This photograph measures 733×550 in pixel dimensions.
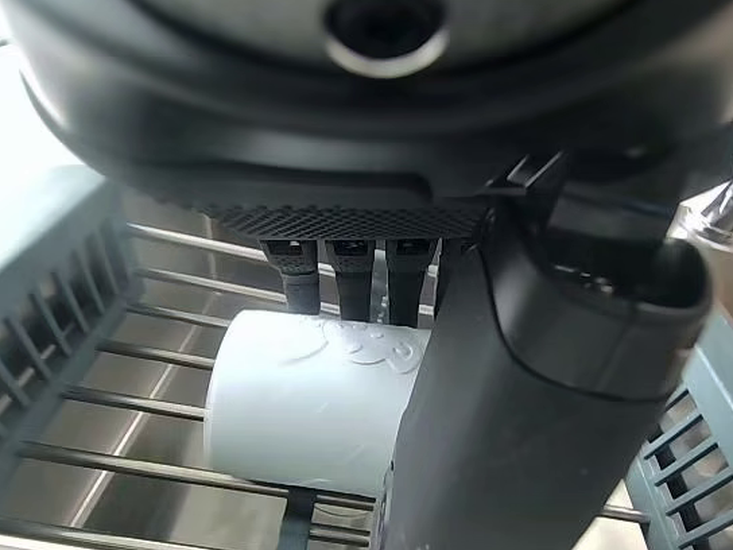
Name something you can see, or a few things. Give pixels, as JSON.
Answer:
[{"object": "cup", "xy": [297, 401]}]

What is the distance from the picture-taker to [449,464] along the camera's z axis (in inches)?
2.33

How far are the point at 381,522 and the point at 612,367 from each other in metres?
0.062

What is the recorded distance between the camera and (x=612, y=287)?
4.8 centimetres

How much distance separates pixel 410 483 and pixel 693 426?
207 millimetres

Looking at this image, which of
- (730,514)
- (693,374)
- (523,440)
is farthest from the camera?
(693,374)

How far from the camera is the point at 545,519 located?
5.7 cm

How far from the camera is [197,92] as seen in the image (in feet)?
0.164

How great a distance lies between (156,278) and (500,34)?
24.2 centimetres

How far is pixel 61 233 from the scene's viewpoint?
184mm

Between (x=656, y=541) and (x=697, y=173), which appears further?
(x=656, y=541)

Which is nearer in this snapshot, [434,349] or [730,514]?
[434,349]

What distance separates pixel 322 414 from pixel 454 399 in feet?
0.217

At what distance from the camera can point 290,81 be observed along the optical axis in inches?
1.96

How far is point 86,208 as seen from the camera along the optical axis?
0.198m

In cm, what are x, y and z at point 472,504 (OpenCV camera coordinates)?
(1.6, 3.5, 5.9)

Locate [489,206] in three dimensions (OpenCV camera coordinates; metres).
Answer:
(0.019, -0.010, 0.061)

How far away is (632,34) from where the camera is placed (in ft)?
0.145
